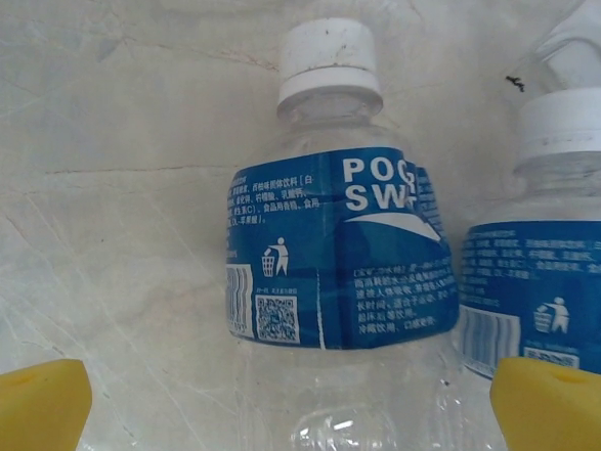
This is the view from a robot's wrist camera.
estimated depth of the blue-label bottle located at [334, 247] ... 0.09 meters
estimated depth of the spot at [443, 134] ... 0.16 meters
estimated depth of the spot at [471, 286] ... 0.13 meters
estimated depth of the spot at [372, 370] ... 0.15 meters
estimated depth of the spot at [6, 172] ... 0.14 meters
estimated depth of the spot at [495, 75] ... 0.16 meters
